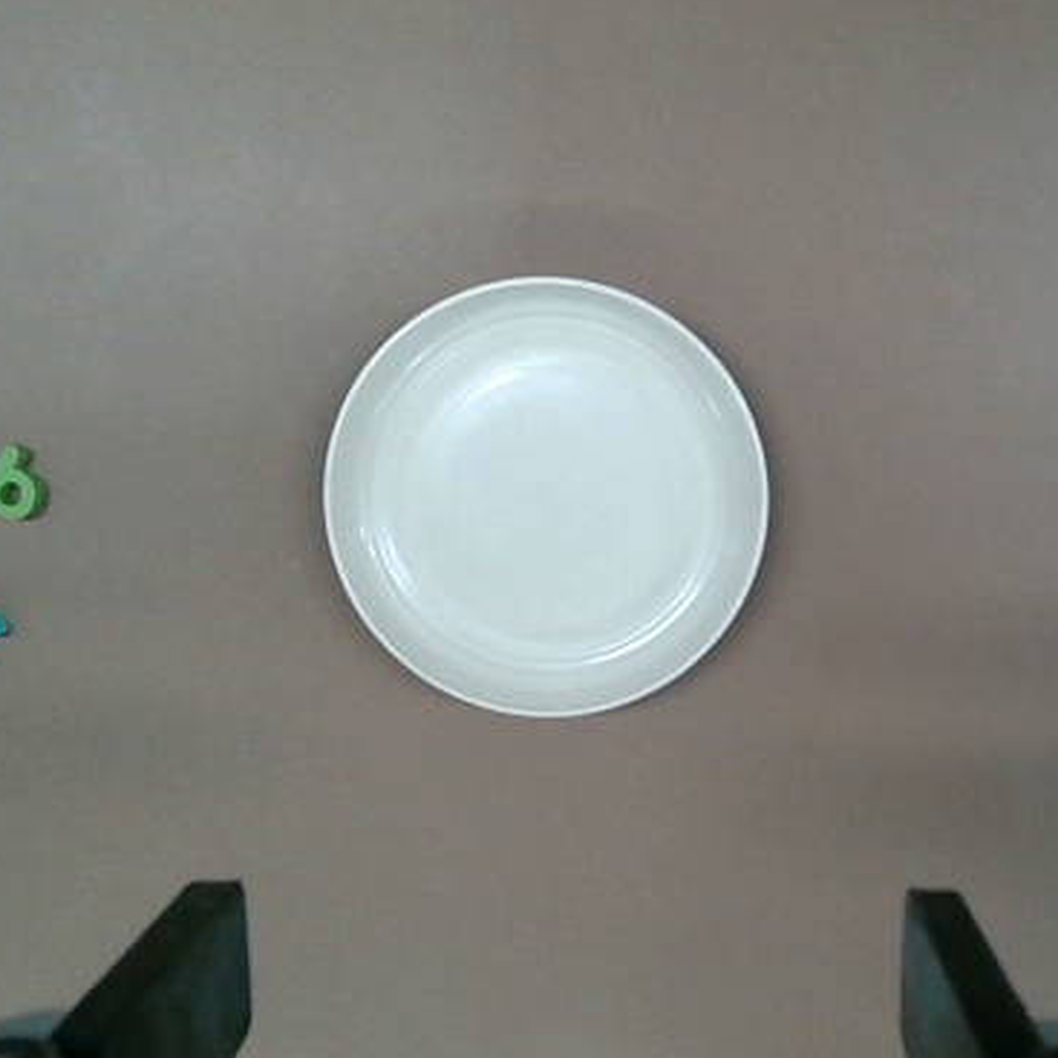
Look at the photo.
1. Width of the beige plate please.
19.9 cm.
2. How far is the beige plate from where the picture was taken?
52.0 cm.
